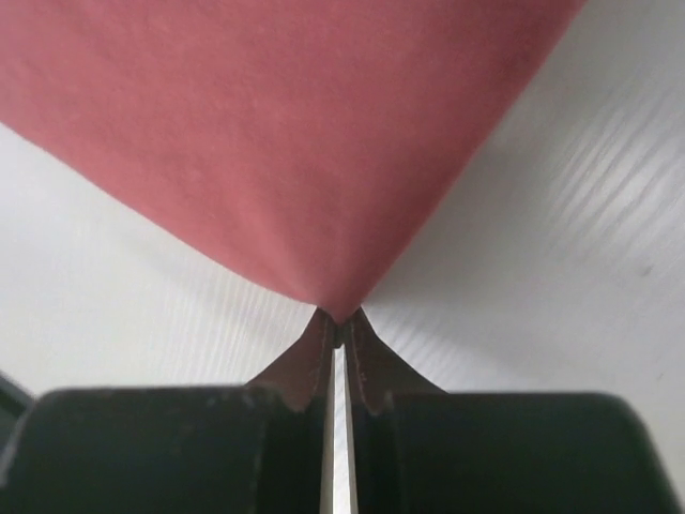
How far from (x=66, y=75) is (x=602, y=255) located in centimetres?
19.9

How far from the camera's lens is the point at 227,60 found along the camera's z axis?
0.13 metres

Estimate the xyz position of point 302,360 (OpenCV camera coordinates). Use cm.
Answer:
(-0.9, 2.2, 9.2)

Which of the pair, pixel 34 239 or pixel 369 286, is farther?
pixel 34 239

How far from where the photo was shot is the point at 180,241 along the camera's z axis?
18.8 centimetres

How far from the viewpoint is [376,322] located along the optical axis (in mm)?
161

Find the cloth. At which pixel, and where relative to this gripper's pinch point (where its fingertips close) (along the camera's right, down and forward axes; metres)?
(278, 139), offset (-0.020, -0.058, -0.010)

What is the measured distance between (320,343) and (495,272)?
0.216 ft

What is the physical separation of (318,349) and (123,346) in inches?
6.83

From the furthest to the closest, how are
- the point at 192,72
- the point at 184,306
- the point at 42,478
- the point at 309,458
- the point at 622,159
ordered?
1. the point at 184,306
2. the point at 192,72
3. the point at 622,159
4. the point at 309,458
5. the point at 42,478

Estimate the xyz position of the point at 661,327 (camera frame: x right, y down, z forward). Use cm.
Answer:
(9.4, 2.0, 12.2)

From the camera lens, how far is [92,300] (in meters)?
0.22

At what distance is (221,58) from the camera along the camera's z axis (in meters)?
0.14

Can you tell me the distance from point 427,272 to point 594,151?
61 mm

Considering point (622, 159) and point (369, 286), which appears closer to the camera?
point (622, 159)

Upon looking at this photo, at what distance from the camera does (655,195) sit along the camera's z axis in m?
0.11

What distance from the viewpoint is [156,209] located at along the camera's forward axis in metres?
0.18

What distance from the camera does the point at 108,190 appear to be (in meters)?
0.19
